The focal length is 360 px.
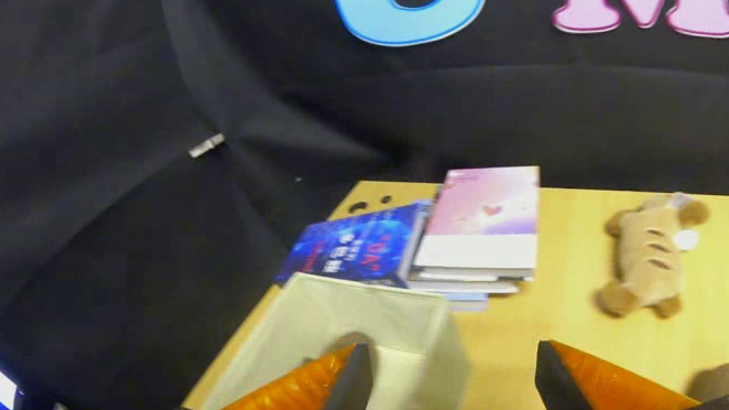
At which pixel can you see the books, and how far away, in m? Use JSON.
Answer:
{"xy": [444, 237], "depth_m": 0.489}

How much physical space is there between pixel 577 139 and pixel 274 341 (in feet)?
2.166

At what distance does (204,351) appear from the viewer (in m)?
0.897

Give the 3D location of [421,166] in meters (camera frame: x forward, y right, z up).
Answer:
(0.863, 0.135, 0.106)

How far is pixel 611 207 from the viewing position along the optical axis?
0.518m

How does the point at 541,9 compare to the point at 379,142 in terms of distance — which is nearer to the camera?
the point at 541,9

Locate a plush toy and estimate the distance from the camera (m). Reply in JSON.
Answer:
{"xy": [651, 252], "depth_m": 0.350}

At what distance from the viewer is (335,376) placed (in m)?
0.122

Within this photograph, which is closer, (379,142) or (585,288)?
(585,288)

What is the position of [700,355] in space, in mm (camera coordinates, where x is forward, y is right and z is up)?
(251, 383, -216)

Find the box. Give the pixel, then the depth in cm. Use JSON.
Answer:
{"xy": [401, 347], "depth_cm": 43.1}

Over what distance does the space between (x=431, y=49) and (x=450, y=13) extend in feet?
0.307

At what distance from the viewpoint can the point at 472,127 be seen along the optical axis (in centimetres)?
71.7

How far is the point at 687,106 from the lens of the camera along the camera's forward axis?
0.439m

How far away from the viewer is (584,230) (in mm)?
510

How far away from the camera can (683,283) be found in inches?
11.97

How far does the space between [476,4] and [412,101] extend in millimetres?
279

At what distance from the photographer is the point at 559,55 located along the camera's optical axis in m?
0.524

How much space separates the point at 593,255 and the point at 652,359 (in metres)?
0.218

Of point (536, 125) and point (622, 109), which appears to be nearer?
point (622, 109)
